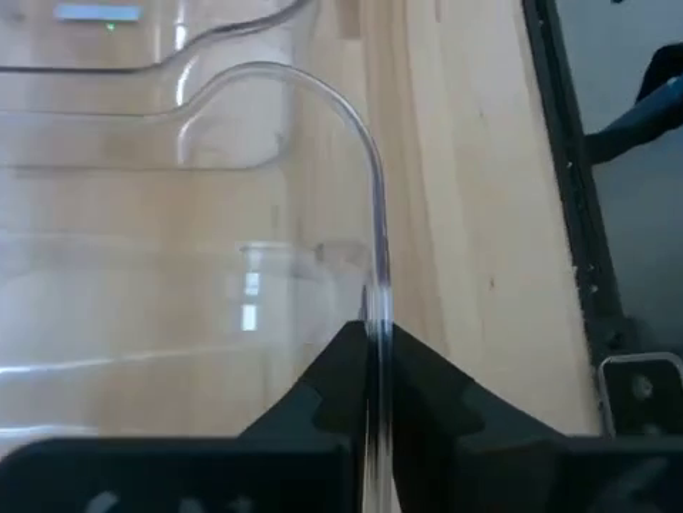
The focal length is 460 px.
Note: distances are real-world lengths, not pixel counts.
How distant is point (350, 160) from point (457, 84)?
0.251 feet

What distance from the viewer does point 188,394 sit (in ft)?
0.665

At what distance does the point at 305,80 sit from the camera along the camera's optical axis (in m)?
0.250

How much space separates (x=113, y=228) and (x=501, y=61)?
22.7 cm

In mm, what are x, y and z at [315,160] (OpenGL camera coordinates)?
(-14, 49, -238)

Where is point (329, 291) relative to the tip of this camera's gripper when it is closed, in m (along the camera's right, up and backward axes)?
(-0.013, 0.004, -0.110)

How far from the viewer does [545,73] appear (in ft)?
0.861

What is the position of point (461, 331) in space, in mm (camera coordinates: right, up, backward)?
(57, -36, -220)

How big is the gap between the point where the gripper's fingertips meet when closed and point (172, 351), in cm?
13.1

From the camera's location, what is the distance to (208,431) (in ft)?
0.654

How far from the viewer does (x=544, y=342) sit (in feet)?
0.728

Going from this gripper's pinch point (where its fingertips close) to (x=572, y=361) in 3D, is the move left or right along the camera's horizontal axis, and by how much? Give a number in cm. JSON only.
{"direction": "right", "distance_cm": 10.3}

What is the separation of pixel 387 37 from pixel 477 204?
109 millimetres

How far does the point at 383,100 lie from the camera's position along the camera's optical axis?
250 mm

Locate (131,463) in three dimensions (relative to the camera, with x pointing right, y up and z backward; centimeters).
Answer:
(-1.6, -1.6, -3.4)

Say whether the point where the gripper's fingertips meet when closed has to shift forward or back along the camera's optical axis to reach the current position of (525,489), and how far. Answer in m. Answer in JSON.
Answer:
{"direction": "back", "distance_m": 0.069}

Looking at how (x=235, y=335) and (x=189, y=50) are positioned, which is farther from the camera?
(x=189, y=50)

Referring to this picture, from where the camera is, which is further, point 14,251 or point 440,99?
point 440,99

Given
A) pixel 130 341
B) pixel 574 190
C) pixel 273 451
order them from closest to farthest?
pixel 273 451 → pixel 130 341 → pixel 574 190

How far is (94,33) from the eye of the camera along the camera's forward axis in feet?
0.812

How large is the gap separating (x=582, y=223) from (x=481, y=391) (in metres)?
0.200

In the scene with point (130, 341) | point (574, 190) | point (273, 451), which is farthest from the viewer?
point (574, 190)

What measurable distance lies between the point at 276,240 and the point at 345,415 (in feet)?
0.550

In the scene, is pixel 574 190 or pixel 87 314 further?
pixel 574 190

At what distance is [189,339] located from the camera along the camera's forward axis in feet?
0.686

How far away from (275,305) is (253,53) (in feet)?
0.460

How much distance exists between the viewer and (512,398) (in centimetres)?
21.4
